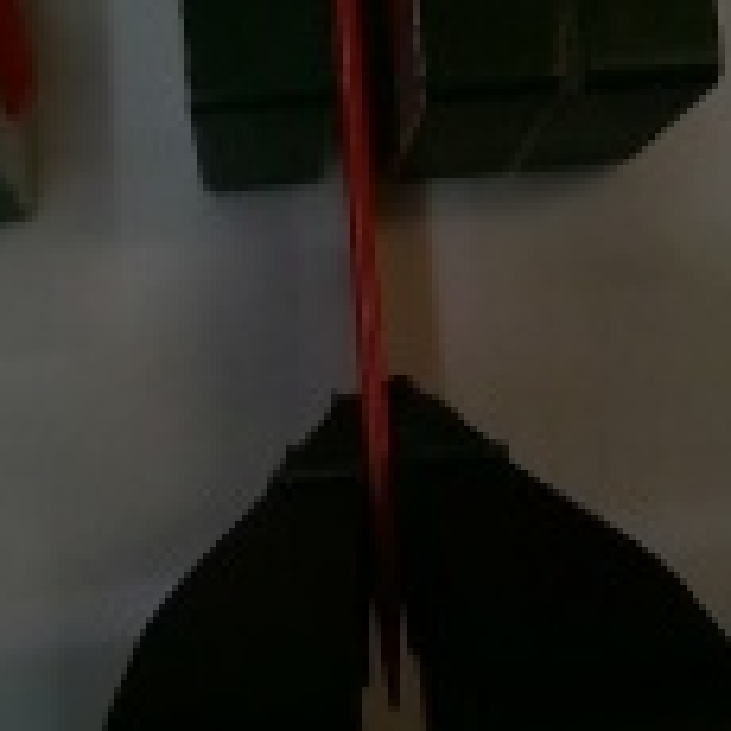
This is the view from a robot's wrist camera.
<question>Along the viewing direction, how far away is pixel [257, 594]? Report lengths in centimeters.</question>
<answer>9.0</answer>
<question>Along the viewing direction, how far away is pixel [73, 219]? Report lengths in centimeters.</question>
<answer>14.2</answer>
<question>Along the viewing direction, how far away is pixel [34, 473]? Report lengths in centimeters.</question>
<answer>13.9</answer>
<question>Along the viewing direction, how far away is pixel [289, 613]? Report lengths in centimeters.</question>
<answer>8.7</answer>
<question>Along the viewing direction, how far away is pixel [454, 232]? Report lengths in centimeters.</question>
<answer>15.1</answer>
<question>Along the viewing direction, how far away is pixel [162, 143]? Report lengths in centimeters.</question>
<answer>14.5</answer>
